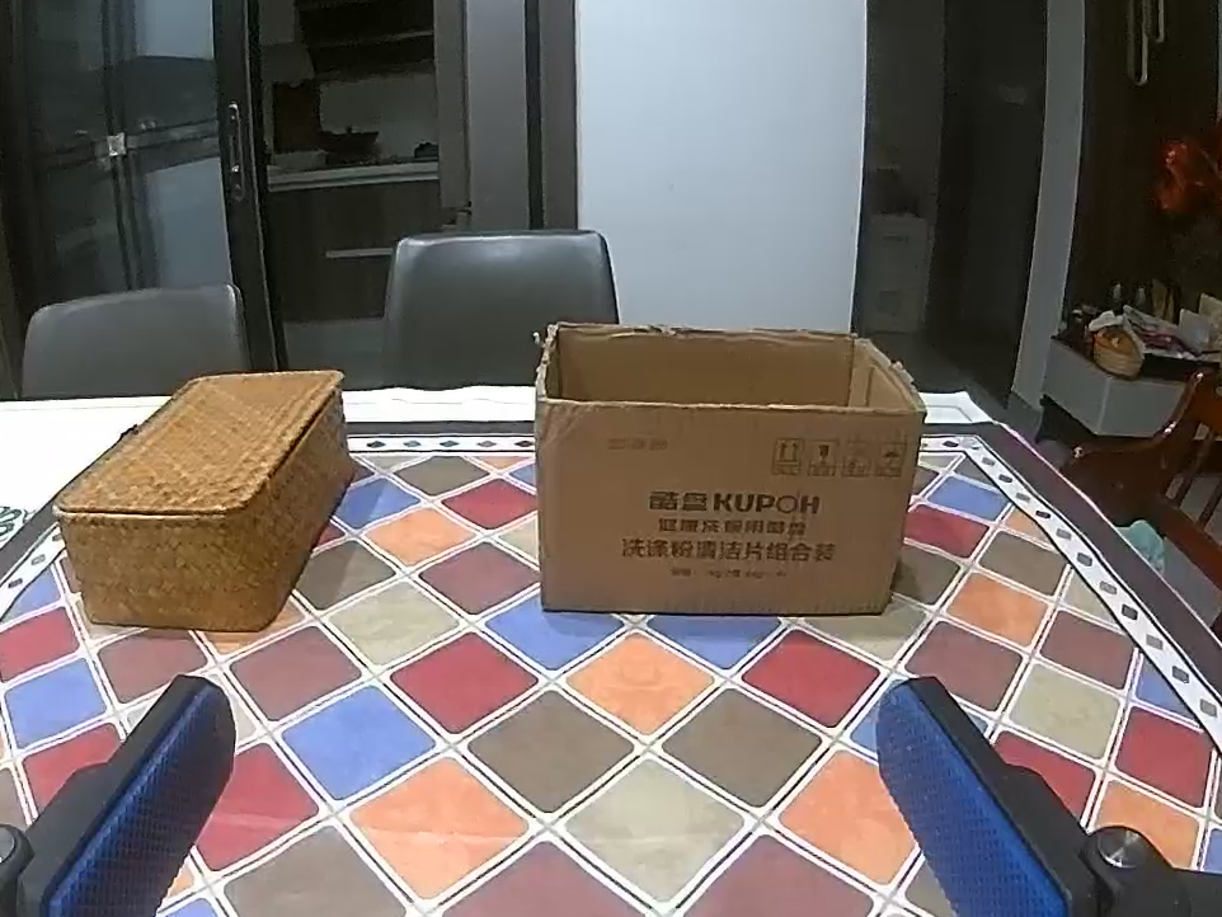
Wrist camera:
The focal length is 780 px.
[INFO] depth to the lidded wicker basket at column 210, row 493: 47cm
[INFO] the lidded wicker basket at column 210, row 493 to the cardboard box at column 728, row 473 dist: 32cm
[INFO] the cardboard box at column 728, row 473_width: 23cm
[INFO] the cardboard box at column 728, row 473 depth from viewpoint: 45cm
